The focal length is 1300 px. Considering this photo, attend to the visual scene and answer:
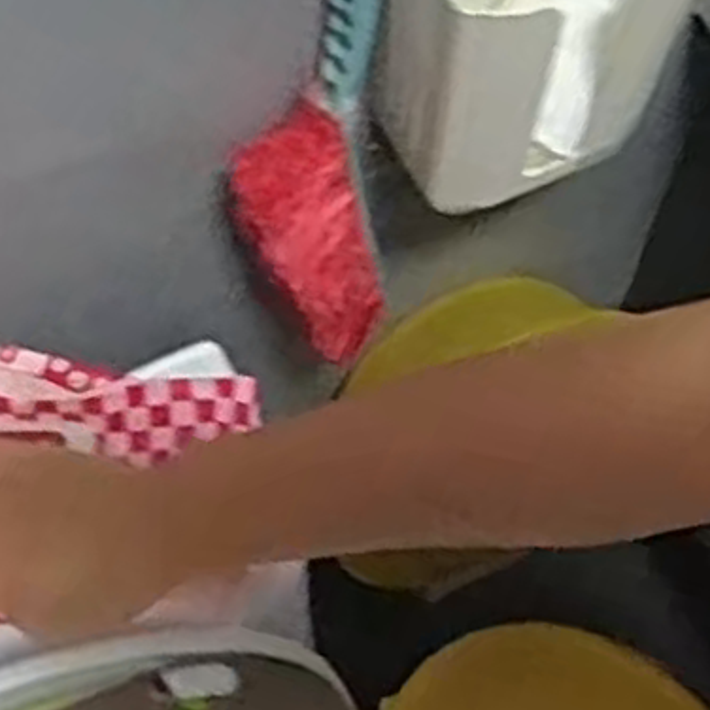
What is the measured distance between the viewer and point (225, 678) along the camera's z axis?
1.859ft

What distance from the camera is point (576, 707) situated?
1.101 meters

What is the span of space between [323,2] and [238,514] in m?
0.257

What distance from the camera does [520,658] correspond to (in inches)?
43.77

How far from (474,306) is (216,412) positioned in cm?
32.4

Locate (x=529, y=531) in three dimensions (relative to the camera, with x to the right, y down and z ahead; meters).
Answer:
(0.060, 0.060, 0.454)

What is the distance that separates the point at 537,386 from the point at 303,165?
0.836 ft

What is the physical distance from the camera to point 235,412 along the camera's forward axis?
0.631 meters

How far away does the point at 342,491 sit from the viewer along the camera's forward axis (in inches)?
18.15

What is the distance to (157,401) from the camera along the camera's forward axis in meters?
0.627

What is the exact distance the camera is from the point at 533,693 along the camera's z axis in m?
1.111

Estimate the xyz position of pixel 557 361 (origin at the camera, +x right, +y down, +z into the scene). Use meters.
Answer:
(0.067, 0.002, 0.431)

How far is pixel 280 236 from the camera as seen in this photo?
2.256 ft

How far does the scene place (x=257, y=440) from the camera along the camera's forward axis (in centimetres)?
46.8

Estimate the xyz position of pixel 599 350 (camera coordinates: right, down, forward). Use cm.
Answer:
(8.0, -0.2, 42.4)
